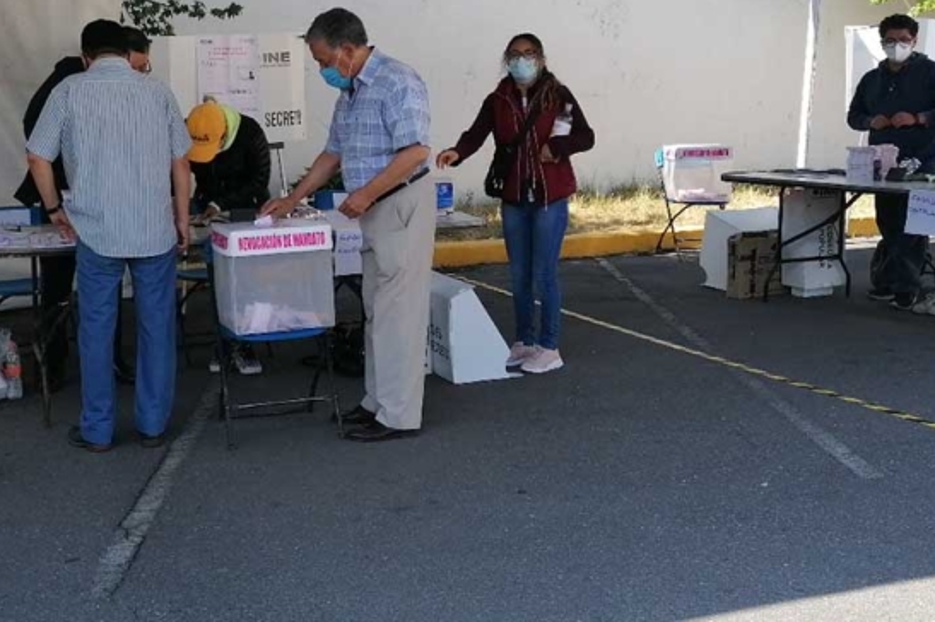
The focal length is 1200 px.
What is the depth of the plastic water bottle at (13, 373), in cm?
579.9
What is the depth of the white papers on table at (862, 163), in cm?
739.8
